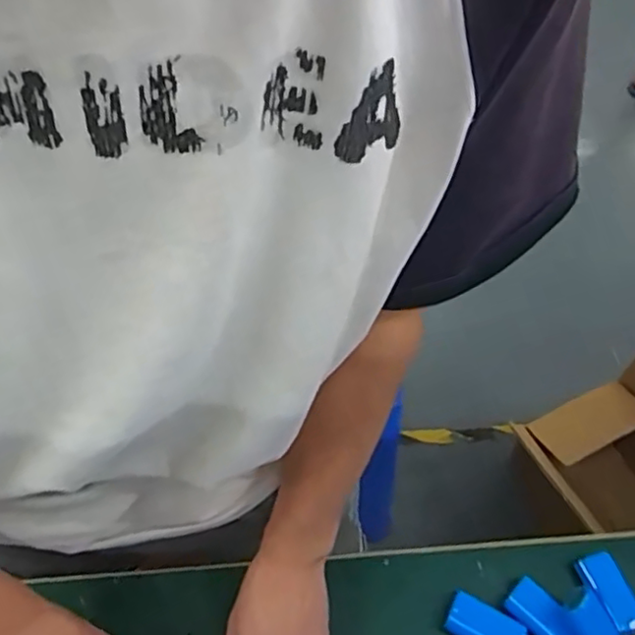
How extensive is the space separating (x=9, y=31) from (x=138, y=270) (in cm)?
10.3

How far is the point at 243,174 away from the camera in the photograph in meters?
0.239

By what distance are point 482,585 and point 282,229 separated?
18.29 inches

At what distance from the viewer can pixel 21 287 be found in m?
0.260

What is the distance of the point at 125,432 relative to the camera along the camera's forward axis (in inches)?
13.04

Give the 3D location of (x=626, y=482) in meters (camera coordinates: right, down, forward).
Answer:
(0.595, 0.317, 1.227)

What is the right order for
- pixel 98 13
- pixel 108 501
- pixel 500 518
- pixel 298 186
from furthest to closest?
pixel 500 518 > pixel 108 501 > pixel 298 186 > pixel 98 13

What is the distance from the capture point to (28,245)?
0.246 meters

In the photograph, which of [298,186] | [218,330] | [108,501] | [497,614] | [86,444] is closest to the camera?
[298,186]

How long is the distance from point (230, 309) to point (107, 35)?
0.422 feet

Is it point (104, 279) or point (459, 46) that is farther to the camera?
point (104, 279)

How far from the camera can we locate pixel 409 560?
2.007 ft

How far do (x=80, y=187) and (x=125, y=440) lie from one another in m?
0.154

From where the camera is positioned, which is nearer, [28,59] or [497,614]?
[28,59]

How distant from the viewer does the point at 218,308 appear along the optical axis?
0.941 feet

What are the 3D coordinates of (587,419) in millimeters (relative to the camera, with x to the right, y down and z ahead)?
(539, 203, 1278)

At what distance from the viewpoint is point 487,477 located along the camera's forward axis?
142.2 centimetres

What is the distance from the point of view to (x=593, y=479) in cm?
127.8

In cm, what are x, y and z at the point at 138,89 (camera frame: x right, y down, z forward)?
(-5.5, -7.0, 20.2)

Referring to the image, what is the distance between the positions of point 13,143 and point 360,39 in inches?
4.56

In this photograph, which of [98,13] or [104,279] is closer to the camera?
[98,13]

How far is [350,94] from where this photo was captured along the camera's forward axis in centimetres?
22.2

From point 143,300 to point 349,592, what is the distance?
1.363ft
